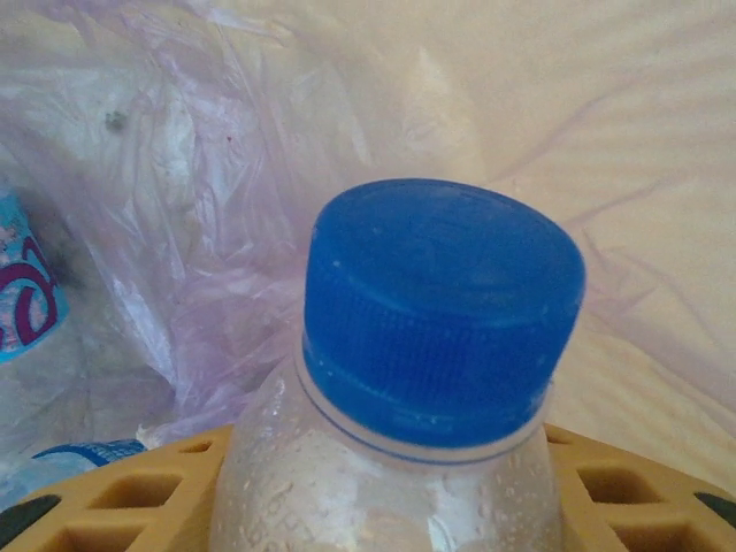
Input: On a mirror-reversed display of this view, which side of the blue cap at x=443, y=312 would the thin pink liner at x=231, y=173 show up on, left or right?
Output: right
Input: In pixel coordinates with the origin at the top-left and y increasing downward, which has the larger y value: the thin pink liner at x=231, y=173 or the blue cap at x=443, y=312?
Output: the blue cap
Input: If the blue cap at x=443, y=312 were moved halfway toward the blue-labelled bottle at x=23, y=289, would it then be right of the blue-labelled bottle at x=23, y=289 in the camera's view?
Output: yes
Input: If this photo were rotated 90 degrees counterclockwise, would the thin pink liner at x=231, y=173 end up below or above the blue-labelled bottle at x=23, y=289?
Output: above
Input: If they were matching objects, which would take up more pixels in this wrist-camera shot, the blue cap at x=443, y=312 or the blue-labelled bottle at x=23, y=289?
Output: the blue cap
